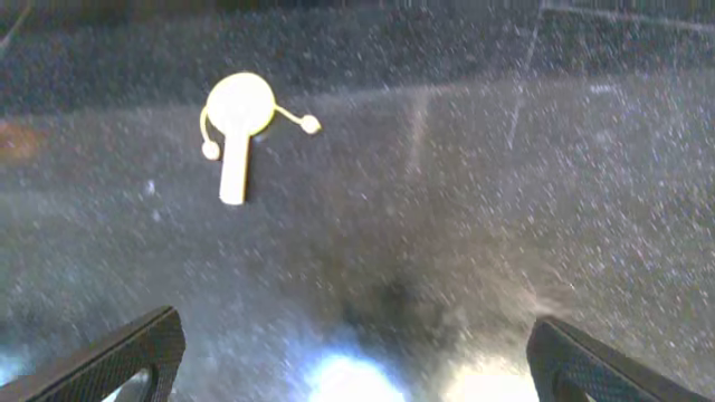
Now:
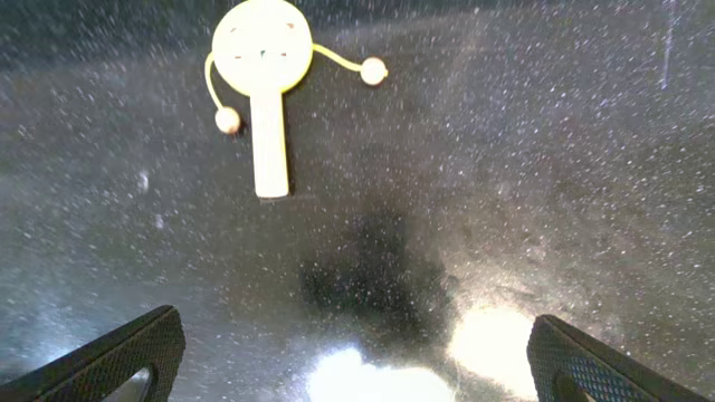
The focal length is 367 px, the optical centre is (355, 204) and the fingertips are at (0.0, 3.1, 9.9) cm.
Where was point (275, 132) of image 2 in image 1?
[241, 159]
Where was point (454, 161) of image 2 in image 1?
[358, 187]
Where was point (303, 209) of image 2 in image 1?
[252, 213]
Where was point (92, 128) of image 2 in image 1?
[123, 150]
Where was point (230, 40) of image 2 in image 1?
[219, 99]
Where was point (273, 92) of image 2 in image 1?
[241, 133]
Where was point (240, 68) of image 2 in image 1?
[222, 116]
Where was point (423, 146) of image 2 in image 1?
[339, 176]
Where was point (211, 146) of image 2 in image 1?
[200, 167]
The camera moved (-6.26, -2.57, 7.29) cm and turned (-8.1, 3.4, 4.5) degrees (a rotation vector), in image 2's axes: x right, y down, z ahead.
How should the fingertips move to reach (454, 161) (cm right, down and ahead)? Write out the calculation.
In image 1: (358, 187)
Lens distortion: small
Corrected for the turn = (358, 187) rotated by (8.1, -3.4, -4.5) degrees = (333, 135)
Disparity in x = 333 - 454 = -121 px
Pixels from centre = 333 - 355 = -22 px
Depth = (focal length * move right - pixels from centre * move ahead) / disparity = (367 * (-6.26) - (-22) * 7.29) / (-121) = (-2297.42 - (-160.38)) / (-121) = -2137.04 / (-121) = 17.7 cm
Right of the camera = (x - centre x) * depth / focal length = (454 - 355) * 17.7 / 367 = 4.8 cm
Down from the camera = (y - centre y) * depth / focal length = (161 - 204) * 17.7 / 367 = -2.1 cm
From the fingertips = (right, down, depth) - fingertips = (4.8, -2.1, 17.7) - (0.0, 3.1, 9.9) = (4.8, -5.2, 7.8) cm
Would the fingertips close on that exact spot? no
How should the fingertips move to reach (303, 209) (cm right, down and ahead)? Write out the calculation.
In image 1: (252, 213)
Lens distortion: small
Corrected for the turn = (252, 213) rotated by (8.1, -3.4, -4.5) degrees = (226, 170)
Disparity in x = 226 - 303 = -77 px
Pixels from centre = 226 - 355 = -129 px
Depth = (focal length * move right - pixels from centre * move ahead) / disparity = (367 * (-6.26) - (-129) * 7.29) / (-77) = (-2297.42 - (-940.41)) / (-77) = -1357.01 / (-77) = 17.6 cm
Right of the camera = (x - centre x) * depth / focal length = (303 - 355) * 17.6 / 367 = -2.5 cm
Down from the camera = (y - centre y) * depth / focal length = (209 - 204) * 17.6 / 367 = 0.2 cm
From the fingertips = (right, down, depth) - fingertips = (-2.5, 0.2, 17.6) - (0.0, 3.1, 9.9) = (-2.5, -2.9, 7.7) cm
Would the fingertips close on that exact spot? no
